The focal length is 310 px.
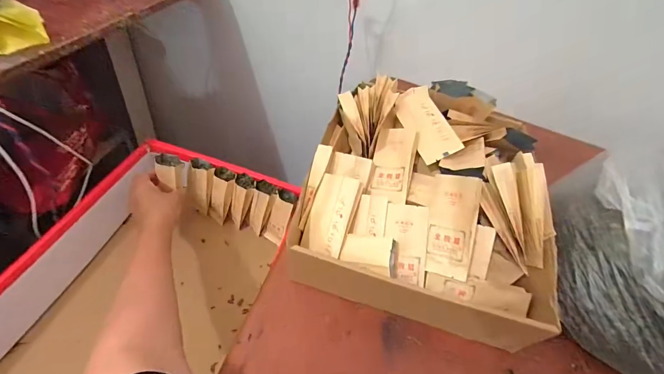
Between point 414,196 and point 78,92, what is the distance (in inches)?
30.73

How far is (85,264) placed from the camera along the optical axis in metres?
0.508

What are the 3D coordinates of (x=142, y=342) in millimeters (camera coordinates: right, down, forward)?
(-177, 145, 291)

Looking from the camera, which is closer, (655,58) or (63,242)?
(63,242)

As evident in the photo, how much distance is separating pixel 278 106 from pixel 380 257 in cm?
67.1

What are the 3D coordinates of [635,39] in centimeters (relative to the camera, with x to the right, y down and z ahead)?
(60.1, -29.3, 61.6)

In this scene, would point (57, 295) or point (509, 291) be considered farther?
point (57, 295)

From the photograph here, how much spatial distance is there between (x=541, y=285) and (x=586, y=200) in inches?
5.28

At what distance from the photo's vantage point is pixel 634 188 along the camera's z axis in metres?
0.353

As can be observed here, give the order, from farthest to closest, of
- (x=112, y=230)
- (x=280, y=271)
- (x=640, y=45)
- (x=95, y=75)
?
1. (x=95, y=75)
2. (x=640, y=45)
3. (x=112, y=230)
4. (x=280, y=271)

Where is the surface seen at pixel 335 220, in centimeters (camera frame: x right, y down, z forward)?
(0.4, 3.8, 35.8)

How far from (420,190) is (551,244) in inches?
6.04

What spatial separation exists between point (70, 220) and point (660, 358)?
2.450 feet

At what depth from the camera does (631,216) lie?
1.073 ft

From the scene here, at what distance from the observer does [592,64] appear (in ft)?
2.344

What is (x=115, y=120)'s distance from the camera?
2.749 ft

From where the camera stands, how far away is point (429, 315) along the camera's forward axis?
367 mm

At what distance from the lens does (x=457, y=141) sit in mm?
398

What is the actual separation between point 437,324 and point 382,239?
4.66 inches

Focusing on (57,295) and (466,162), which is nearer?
(466,162)

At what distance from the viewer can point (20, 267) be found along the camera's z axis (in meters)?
0.420

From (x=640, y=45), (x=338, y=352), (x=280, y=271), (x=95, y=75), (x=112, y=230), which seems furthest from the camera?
(x=95, y=75)

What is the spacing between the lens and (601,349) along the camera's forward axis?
1.086 feet
